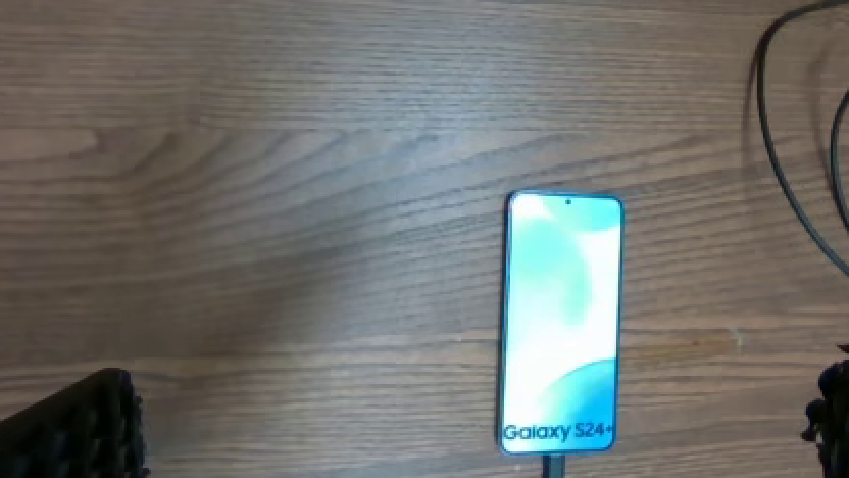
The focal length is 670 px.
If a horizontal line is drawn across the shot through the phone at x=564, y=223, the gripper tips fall below it.
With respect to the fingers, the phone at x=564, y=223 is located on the right.
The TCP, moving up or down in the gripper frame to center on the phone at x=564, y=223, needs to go 14 cm down.
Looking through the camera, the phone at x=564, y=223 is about 41 cm away.
